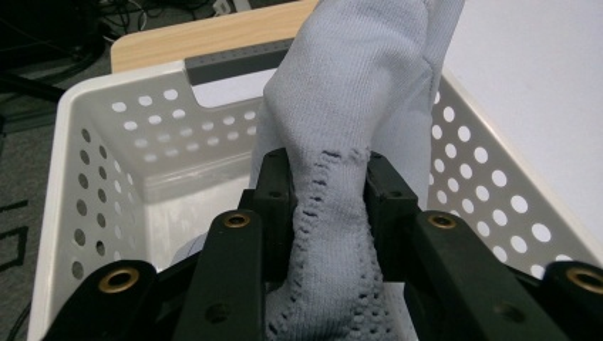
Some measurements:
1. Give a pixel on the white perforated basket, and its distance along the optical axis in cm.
(107, 149), 18.1 centimeters
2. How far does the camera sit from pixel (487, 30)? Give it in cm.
33.2
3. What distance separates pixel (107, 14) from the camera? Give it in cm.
140.0
